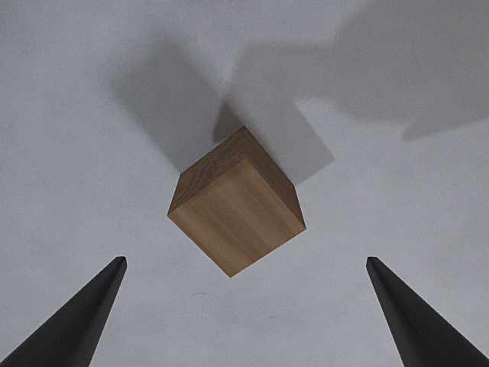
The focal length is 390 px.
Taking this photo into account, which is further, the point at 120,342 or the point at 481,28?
the point at 120,342

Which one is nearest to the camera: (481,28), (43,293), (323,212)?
(481,28)

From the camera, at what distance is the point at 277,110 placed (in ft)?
0.564

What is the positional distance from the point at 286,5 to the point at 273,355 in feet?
0.635

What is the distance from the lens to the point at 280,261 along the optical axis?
0.681 feet

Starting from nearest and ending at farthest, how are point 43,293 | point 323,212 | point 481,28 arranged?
1. point 481,28
2. point 323,212
3. point 43,293

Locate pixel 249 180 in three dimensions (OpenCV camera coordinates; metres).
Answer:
(0.002, -0.001, 0.144)

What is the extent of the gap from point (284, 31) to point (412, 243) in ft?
0.411

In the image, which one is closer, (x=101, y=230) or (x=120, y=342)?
(x=101, y=230)

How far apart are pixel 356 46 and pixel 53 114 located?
132 mm

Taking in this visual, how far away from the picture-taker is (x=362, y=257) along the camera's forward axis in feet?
0.679

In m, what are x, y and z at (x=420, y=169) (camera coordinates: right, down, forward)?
(0.083, -0.007, 0.185)

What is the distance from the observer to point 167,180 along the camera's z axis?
186 mm

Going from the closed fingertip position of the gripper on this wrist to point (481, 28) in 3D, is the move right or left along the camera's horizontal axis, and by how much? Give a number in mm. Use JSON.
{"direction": "right", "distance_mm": 94}

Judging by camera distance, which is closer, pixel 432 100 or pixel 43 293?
pixel 432 100

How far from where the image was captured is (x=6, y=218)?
194mm

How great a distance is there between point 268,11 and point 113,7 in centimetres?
6.1

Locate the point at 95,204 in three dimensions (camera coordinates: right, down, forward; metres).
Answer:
(-0.073, 0.010, 0.191)

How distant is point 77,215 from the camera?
7.63 inches

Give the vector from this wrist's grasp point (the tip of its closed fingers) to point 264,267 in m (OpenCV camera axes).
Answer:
(0.010, 0.019, 0.078)

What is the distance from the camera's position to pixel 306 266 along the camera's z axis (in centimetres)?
20.9

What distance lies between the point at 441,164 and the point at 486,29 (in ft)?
0.195

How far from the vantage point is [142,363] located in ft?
0.787

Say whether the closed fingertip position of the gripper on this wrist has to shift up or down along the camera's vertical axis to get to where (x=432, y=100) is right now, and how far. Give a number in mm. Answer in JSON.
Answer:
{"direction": "up", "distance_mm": 62}

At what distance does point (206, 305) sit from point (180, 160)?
88 millimetres

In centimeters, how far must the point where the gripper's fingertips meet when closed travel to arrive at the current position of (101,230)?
9.9

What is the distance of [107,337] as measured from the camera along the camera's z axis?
0.230 m
